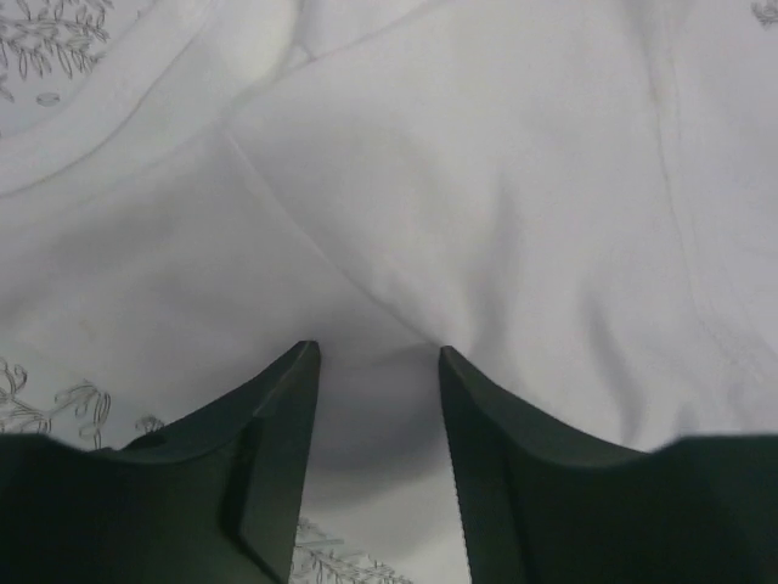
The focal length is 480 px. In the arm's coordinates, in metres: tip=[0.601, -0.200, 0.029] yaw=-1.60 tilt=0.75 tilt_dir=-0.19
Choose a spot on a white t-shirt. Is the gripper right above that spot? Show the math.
White t-shirt: at (530, 185)
Spot straight below the gripper: (373, 351)
Gap right in the image ≈ 0.049 m
Gap up in the image ≈ 0.052 m
Image right, in the arm's axes = (cos(yaw), sin(yaw)) = (cos(-1.60), sin(-1.60)) = (-0.029, -1.000)
Image up, in the arm's axes = (-sin(yaw), cos(yaw)) = (1.000, -0.029)
Move = gap right × image right + gap up × image up = 0.049 × (-0.029, -1.000) + 0.052 × (1.000, -0.029) = (0.051, -0.051) m
New position = tip + move = (0.601, -0.200) + (0.051, -0.051) = (0.652, -0.251) m
Length of the move = √(0.051² + (-0.051)²) = 0.072 m
Lined up (within 0.02 m)? 0.072 ≥ 0.02, so no
